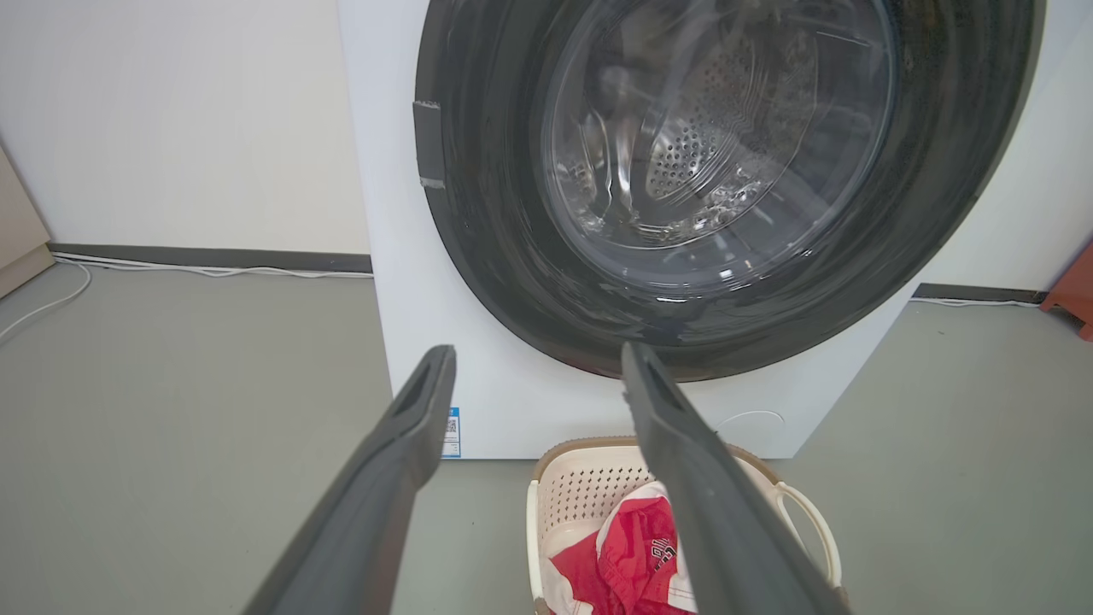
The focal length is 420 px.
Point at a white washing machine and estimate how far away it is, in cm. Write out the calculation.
Location: (673, 173)
Edge pixels: (371, 229), (955, 229)
Span in the image = 955 - 371 = 584 px
Physical span ≈ 54.4 cm
Distance = focal length · physical span / span in the image = 420 · 54.4 / 584 = 39.1 cm
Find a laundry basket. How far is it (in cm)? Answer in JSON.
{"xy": [590, 471], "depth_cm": 51.4}
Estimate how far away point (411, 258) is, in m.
0.41
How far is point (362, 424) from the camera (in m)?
0.66
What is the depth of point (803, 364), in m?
0.52
